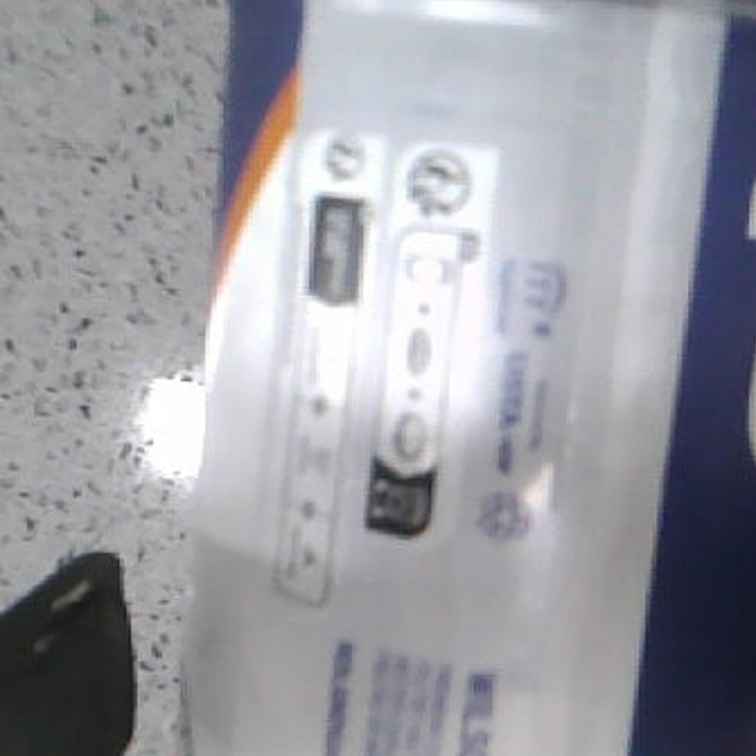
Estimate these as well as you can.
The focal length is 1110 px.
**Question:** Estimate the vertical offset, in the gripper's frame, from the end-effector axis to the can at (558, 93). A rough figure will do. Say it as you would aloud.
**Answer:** Six centimetres up.

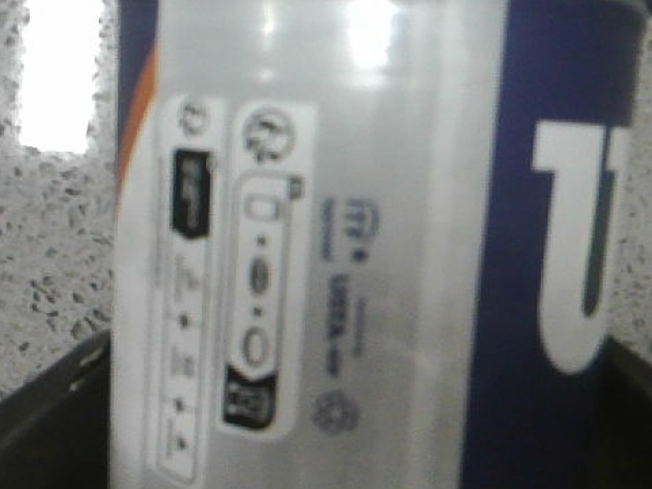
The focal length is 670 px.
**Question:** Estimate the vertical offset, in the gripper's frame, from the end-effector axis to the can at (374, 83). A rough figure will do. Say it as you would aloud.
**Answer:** Six centimetres up.

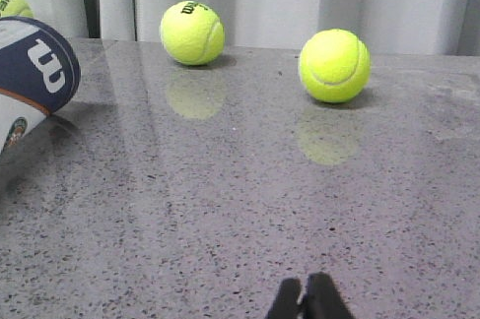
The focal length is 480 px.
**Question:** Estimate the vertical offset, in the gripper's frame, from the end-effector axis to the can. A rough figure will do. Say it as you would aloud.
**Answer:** Three centimetres up.

